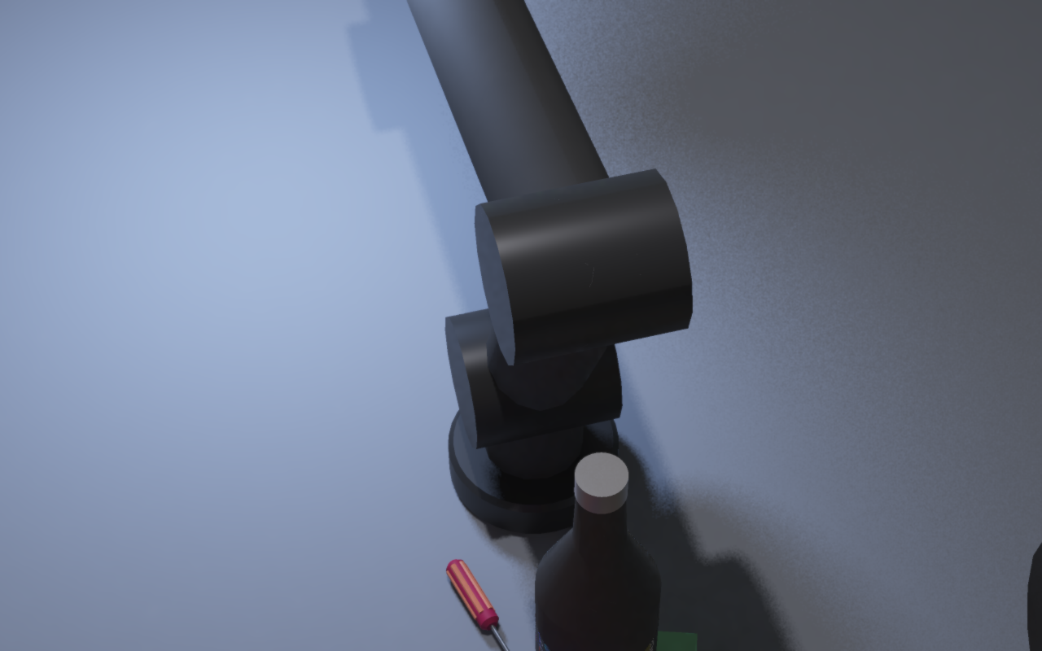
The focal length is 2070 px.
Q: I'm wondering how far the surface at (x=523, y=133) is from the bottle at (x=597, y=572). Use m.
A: 0.26
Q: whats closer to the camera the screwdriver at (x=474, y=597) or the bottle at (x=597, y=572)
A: bottle
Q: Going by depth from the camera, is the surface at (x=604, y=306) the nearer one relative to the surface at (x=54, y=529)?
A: Yes
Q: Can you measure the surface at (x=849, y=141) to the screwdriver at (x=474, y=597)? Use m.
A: 0.54
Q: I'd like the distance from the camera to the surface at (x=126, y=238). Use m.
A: 1.67
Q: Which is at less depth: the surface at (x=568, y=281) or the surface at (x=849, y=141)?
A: surface at (x=568, y=281)
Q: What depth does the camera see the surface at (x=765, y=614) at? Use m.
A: 1.45
